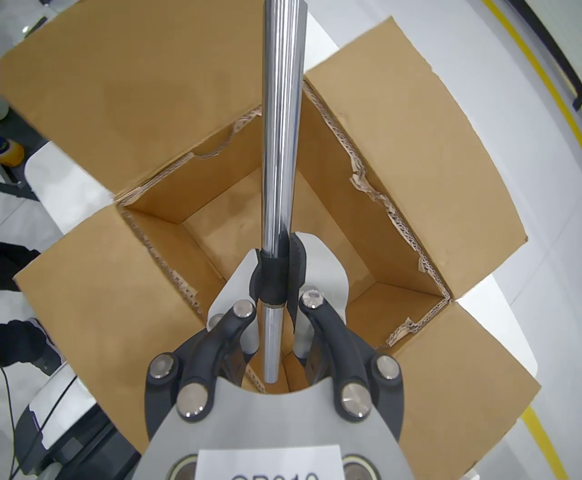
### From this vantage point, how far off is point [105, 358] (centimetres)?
19.2 centimetres

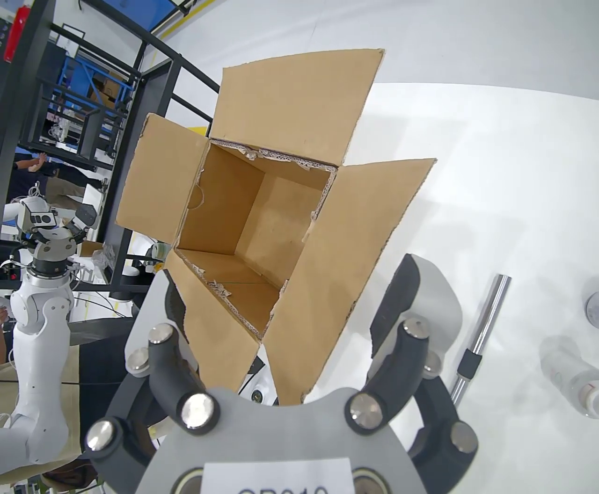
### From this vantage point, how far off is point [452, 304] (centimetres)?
8.0 centimetres

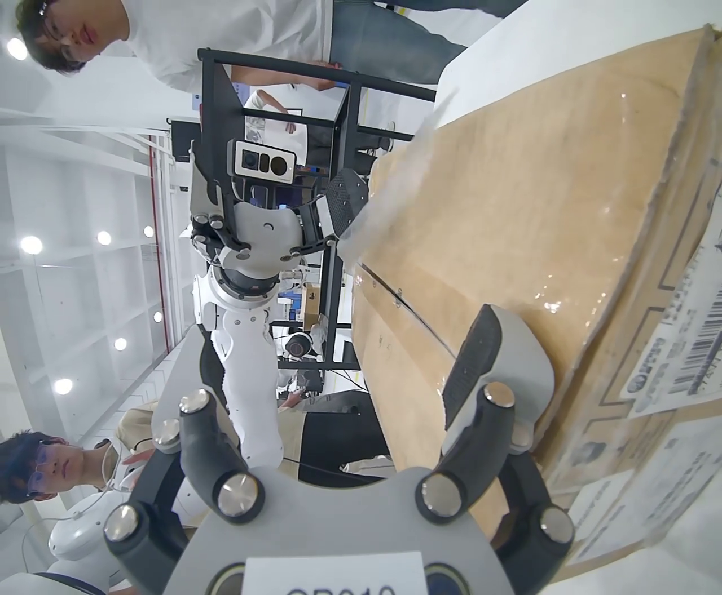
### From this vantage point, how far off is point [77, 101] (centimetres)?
272.1 centimetres

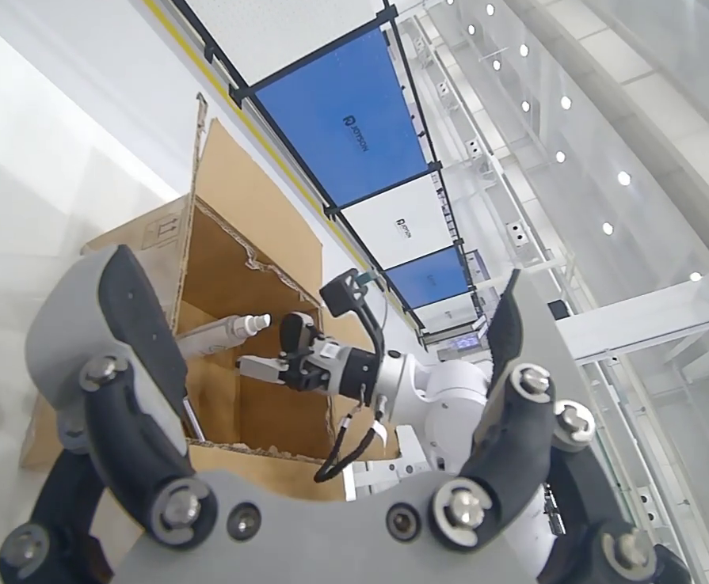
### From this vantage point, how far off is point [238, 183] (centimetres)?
44.5 centimetres

